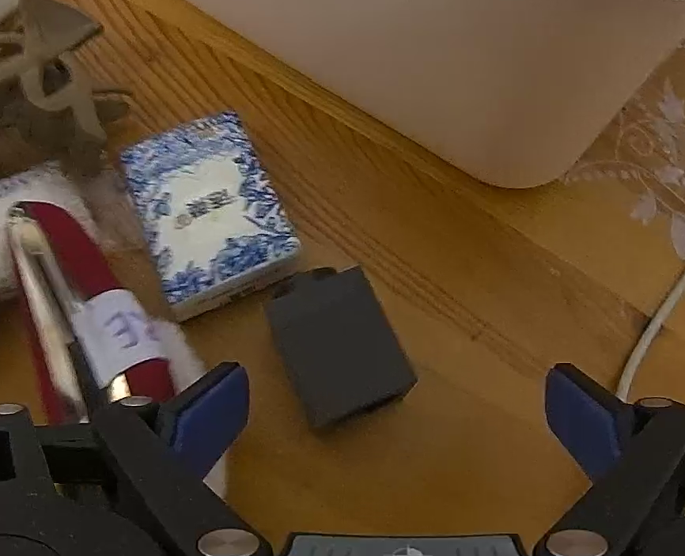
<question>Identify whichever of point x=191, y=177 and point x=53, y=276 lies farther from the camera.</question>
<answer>Looks like point x=191, y=177.</answer>
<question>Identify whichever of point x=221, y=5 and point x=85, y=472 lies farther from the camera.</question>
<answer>Looks like point x=221, y=5.</answer>
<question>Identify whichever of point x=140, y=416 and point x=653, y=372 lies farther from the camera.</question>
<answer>Looks like point x=653, y=372.</answer>
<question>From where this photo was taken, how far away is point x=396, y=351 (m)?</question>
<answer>Somewhere near 0.161 metres.</answer>
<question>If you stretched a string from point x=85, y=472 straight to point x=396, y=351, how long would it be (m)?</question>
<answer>Estimated: 0.098 metres.</answer>
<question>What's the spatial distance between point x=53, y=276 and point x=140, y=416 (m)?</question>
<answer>Somewhere around 0.083 metres.</answer>
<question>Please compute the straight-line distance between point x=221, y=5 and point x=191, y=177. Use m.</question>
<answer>About 0.080 metres, straight-line.</answer>
